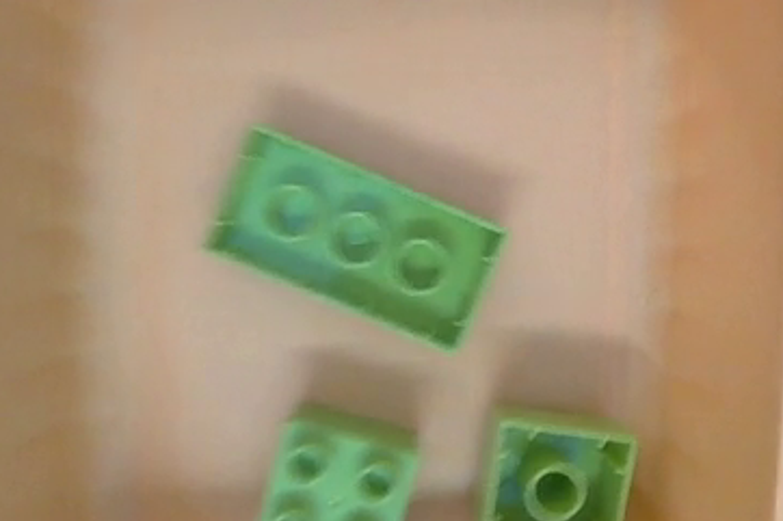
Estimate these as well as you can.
Question: If the orange container at (548, 9) had to go to where the lime green lego at (308, 217) is, what would the move be in the camera's left/right, up/down and forward/back directions?
[a] 2.2 inches left, 2.0 inches up, 0.3 inches back [b] 2.2 inches right, 2.0 inches up, 0.3 inches back [c] 2.2 inches left, 2.0 inches down, 0.3 inches back [d] 2.2 inches right, 2.0 inches down, 0.3 inches back
Answer: c

Question: From this view, does the lime green lego at (308, 217) appear narrower than 2 inches?
[a] Yes [b] No
Answer: a

